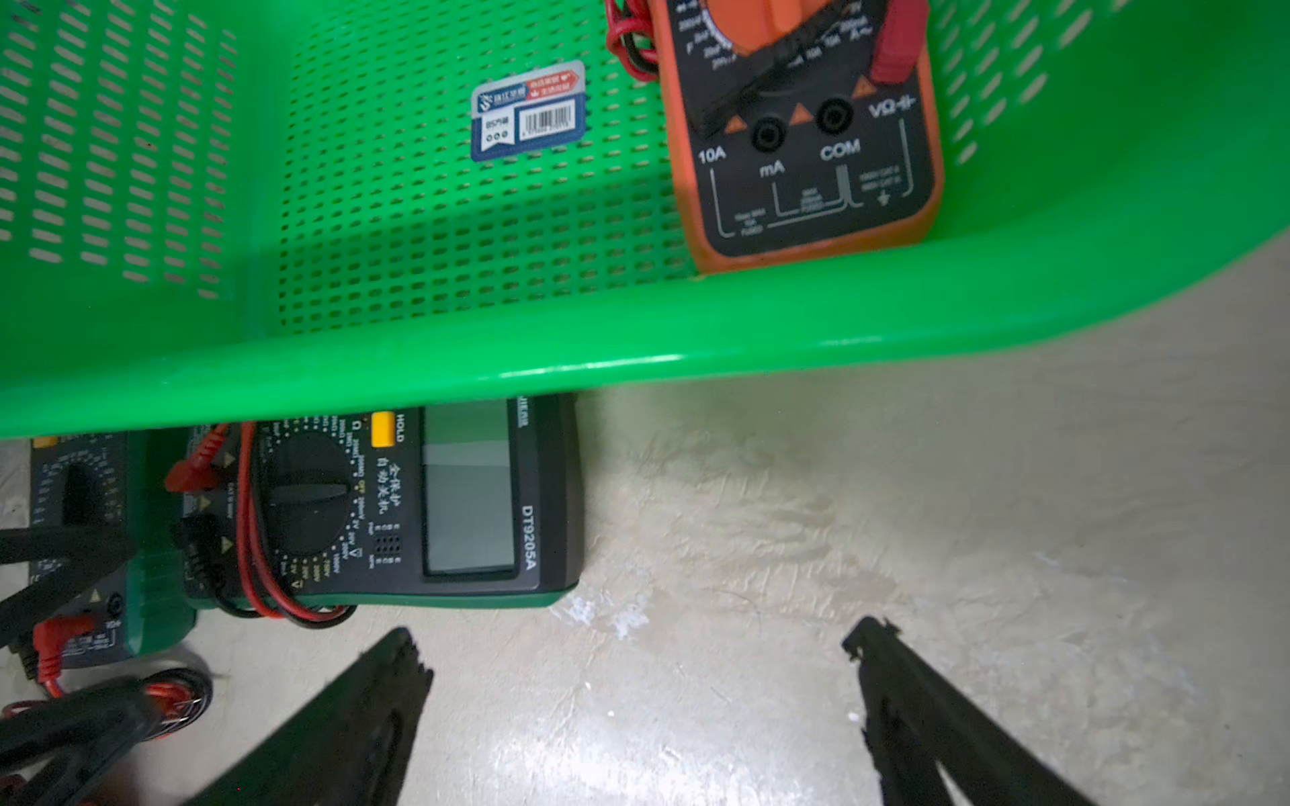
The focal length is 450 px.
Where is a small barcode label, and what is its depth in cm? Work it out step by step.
Pixel: (544, 121)
Endpoints: (520, 126), (575, 113)
Span in the image = √((575 - 520)² + (126 - 113)²) = 57 px
Real span ≈ 2.5 cm
Depth = focal length · real span / span in the image = 450 · 2.5 / 57 = 19.7 cm
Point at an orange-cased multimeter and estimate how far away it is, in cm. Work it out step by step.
Pixel: (803, 129)
Endpoints: (668, 137), (935, 112)
Span in the image = √((935 - 668)² + (137 - 112)²) = 268 px
Real span ≈ 7.6 cm
Depth = focal length · real span / span in the image = 450 · 7.6 / 268 = 12.8 cm
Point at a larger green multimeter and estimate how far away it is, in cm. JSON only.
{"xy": [423, 505], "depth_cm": 17.1}
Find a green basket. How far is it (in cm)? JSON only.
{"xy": [248, 199], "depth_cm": 23.2}
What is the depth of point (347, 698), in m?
0.074
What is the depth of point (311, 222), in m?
0.226
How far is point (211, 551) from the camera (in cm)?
18.4
